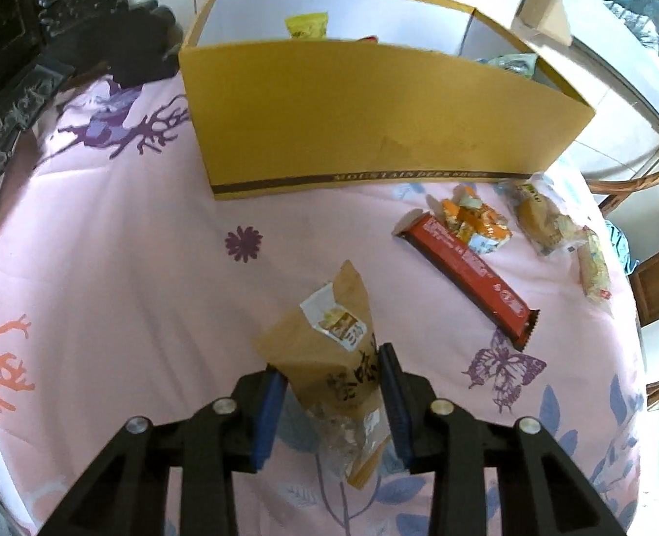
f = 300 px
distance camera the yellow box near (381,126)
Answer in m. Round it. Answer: ~0.17 metres.
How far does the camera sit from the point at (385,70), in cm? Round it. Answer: ~14 centimetres.
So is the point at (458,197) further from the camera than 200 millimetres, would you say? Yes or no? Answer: Yes.
